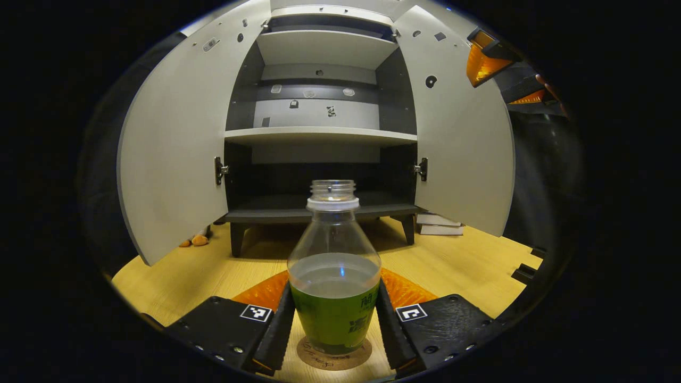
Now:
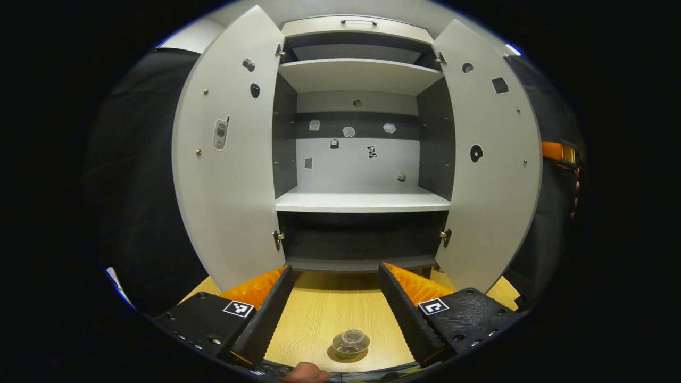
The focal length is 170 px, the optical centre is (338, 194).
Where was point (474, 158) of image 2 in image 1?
[430, 85]
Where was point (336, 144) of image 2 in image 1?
[296, 105]
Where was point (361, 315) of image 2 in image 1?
hidden
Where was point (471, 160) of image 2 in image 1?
[427, 87]
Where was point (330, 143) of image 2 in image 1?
[289, 104]
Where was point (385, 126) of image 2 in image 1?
[344, 90]
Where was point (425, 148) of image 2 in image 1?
[384, 110]
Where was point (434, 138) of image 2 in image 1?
[392, 94]
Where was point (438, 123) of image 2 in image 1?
[394, 80]
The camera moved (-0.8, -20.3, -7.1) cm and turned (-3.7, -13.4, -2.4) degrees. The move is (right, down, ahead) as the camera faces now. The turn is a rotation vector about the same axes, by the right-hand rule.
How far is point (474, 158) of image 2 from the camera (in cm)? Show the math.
In image 1: (430, 85)
Lens distortion: too large to triangulate
Depth by eye ≈ 26.6 cm
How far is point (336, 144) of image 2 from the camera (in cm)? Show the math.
In image 1: (296, 105)
Lens distortion: too large to triangulate
Depth by eye ≈ 60.0 cm
